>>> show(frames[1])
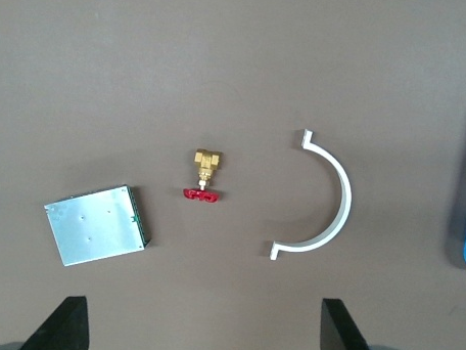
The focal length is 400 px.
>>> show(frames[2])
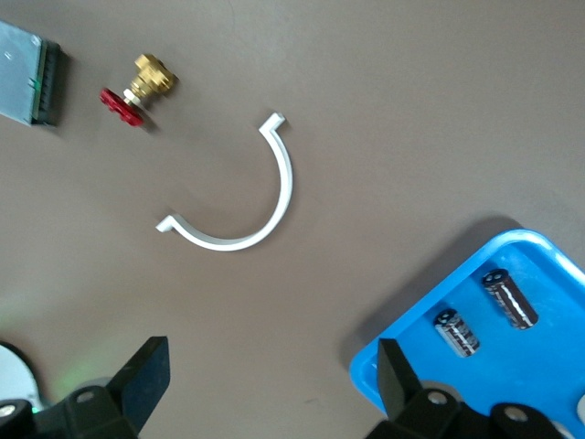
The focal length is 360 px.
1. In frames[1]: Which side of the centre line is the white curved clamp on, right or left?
right
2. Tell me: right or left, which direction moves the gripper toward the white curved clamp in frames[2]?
left
